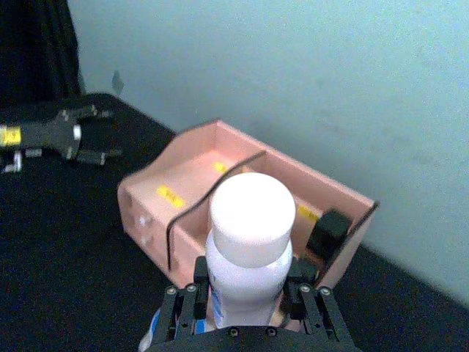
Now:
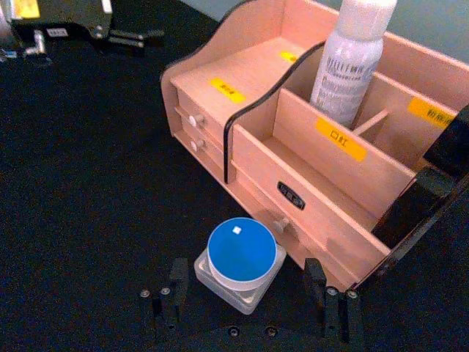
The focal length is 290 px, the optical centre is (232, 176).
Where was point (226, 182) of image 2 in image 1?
[170, 269]
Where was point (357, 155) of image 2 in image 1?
hidden
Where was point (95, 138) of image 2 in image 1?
[57, 235]
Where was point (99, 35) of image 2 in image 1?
[69, 157]
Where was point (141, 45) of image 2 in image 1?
[103, 162]
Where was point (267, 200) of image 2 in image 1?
hidden
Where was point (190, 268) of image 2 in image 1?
[137, 348]
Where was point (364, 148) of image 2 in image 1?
hidden
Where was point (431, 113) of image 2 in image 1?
[308, 215]
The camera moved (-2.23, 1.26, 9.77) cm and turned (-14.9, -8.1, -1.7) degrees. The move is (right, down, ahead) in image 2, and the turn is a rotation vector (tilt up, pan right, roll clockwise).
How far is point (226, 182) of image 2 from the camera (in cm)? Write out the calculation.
Same point in image 1: (170, 269)
Lens distortion: small
With the camera's turn undone = (170, 269) rotated by (14.9, 8.1, 1.7) degrees = (212, 188)
Parallax in x = 212 − 226 = -14 px
Pixels from centre = 212 − 232 = -20 px
Depth = (focal length × move right − pixels from centre × move ahead) ÷ parallax = (290 × (-2.23) − (-20) × 9.77) ÷ (-14) = (-646.7 − (-195.4)) ÷ (-14) = -451.3 ÷ (-14) = 32.2 cm
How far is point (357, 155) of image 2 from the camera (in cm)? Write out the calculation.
Same point in image 1: hidden, so can't triangulate
Depth by eye ≈ 23.5 cm
